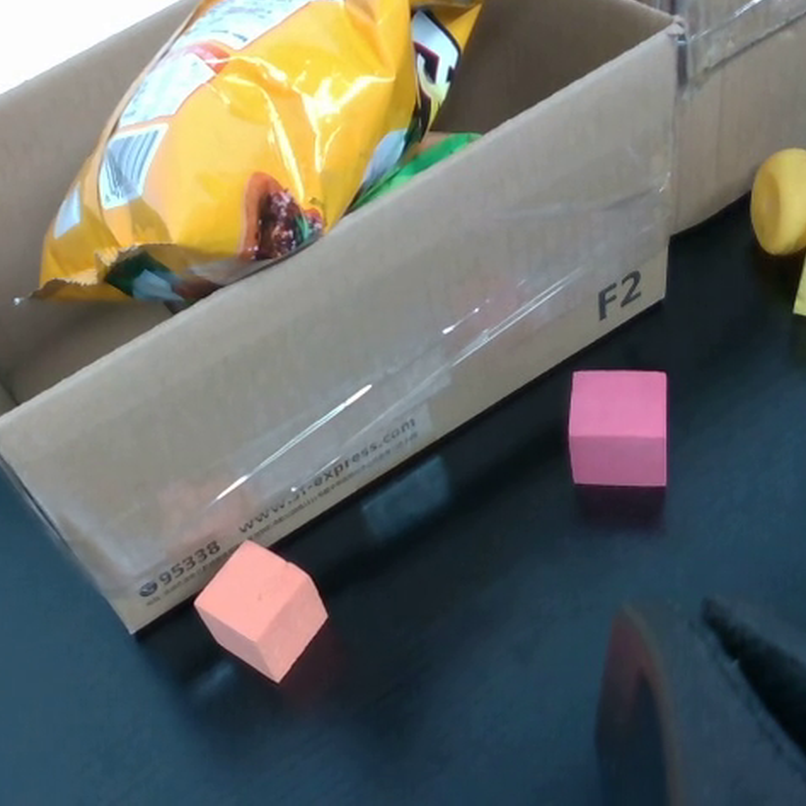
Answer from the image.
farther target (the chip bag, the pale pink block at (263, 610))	The pale pink block
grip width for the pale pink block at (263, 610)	49 mm
